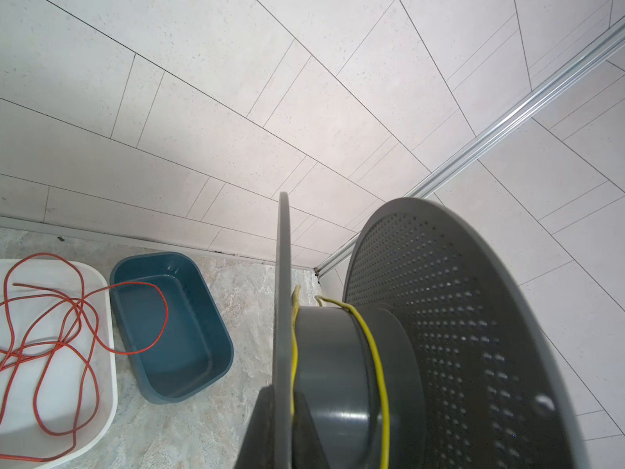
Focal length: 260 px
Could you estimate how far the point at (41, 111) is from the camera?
The depth is 31.5 cm.
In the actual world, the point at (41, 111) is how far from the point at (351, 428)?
It comes to 49.4 cm.
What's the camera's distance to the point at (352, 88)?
I'd say 49.6 cm.
